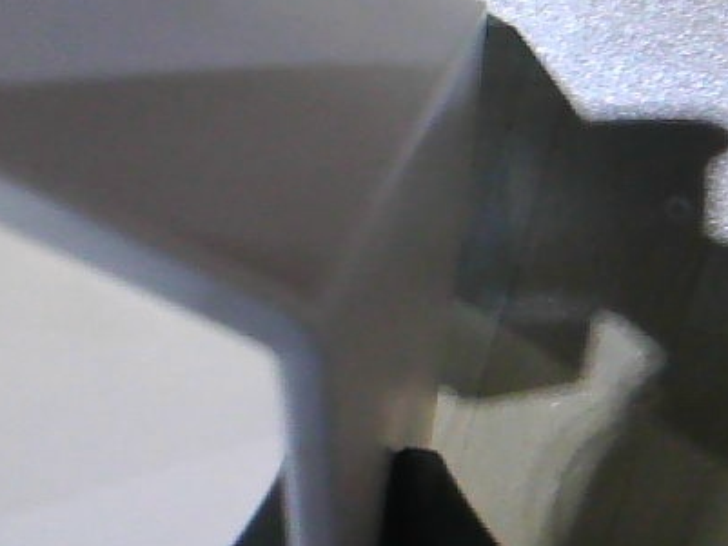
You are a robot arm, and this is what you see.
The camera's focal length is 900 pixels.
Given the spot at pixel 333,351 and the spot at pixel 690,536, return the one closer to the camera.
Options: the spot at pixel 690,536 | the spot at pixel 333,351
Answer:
the spot at pixel 333,351
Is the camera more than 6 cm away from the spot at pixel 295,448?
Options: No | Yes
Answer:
Yes
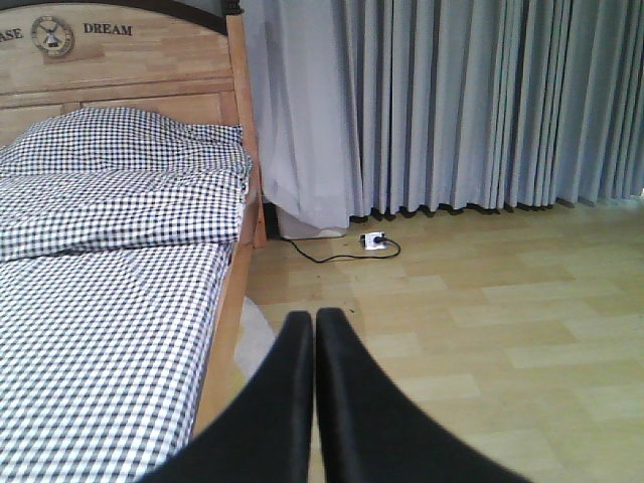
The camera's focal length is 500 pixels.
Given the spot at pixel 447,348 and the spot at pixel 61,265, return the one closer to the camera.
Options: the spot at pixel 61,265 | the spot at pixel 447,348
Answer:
the spot at pixel 61,265
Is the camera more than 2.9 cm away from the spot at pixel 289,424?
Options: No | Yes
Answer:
Yes
